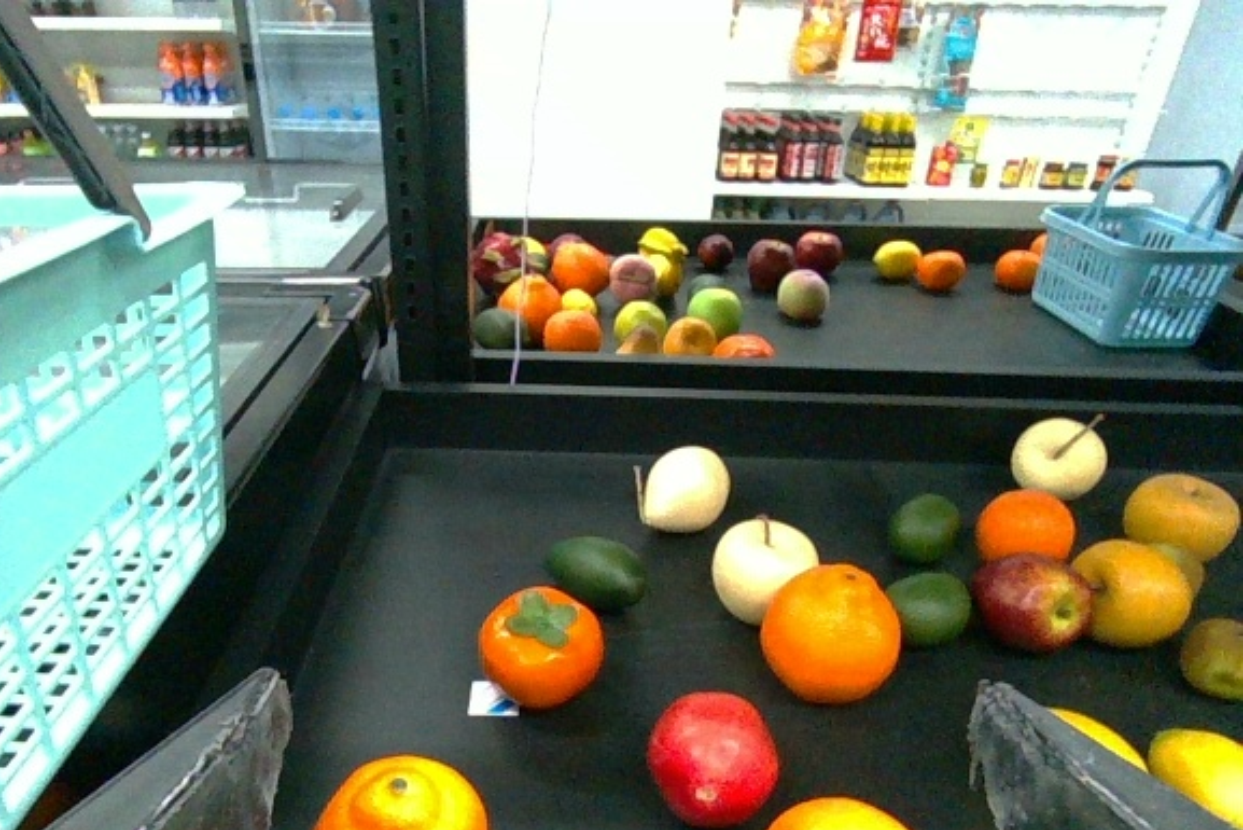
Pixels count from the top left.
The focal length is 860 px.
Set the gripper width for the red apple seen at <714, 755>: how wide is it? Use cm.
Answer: around 7.3 centimetres
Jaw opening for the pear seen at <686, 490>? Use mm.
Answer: around 84 millimetres
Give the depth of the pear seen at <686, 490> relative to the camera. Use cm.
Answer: around 78.5 centimetres
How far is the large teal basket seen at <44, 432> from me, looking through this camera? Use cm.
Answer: around 30.3 centimetres
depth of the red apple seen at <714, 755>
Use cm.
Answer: around 50.6 centimetres
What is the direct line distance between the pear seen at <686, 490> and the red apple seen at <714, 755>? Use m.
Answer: around 0.327 metres
